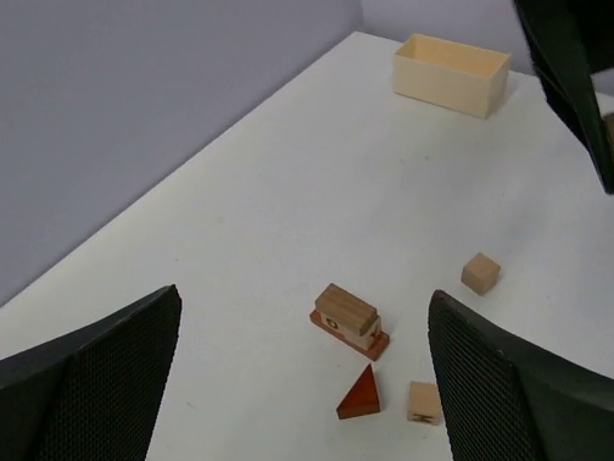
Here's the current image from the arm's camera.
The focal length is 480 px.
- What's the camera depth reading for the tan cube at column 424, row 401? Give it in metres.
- 0.44 m
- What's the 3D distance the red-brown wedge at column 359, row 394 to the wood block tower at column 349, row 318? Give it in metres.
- 0.07 m
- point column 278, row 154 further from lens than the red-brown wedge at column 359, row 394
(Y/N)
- Y
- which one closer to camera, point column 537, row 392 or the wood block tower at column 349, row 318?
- point column 537, row 392
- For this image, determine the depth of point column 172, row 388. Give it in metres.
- 0.52 m
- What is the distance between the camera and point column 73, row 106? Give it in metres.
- 0.61 m
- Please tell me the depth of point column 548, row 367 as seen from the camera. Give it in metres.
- 0.09 m
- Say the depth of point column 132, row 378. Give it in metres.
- 0.12 m
